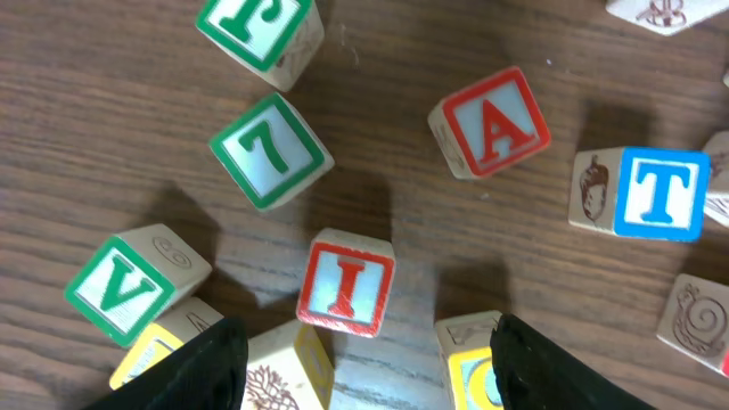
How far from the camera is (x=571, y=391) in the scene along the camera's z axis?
0.061 meters

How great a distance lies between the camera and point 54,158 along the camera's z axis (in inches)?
6.13

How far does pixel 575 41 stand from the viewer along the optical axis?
150mm

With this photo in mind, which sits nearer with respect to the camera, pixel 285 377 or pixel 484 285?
pixel 285 377

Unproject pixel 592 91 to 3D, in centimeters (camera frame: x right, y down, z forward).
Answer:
(9.3, -4.7, 15.1)

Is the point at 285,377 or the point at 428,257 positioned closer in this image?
the point at 285,377

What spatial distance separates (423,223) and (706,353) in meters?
0.114

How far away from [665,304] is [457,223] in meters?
0.097

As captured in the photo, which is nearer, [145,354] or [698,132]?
[145,354]

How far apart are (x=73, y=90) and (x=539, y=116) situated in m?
0.184

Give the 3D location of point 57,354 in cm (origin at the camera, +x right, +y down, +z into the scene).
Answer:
(-13.7, 6.6, 16.2)

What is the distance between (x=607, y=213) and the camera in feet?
0.424

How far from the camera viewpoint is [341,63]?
5.97 inches

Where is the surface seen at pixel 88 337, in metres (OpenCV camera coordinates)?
(-0.123, 0.058, 0.162)

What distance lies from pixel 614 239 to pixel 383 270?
104mm

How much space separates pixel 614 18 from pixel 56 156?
23.9cm

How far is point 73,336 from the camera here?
0.530ft

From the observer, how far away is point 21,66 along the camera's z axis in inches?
6.02

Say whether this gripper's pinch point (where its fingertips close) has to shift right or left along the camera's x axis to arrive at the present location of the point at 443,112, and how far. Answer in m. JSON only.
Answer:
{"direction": "right", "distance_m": 0.027}

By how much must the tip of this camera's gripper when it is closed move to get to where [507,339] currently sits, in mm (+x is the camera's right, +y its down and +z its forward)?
(34, -2, -8)

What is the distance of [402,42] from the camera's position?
15.1 centimetres

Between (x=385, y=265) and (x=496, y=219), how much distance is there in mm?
58

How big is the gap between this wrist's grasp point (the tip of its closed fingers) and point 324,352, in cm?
7.2

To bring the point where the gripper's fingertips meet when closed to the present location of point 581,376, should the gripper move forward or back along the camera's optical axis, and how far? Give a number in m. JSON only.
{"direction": "back", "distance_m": 0.032}

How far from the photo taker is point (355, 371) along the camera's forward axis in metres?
0.162
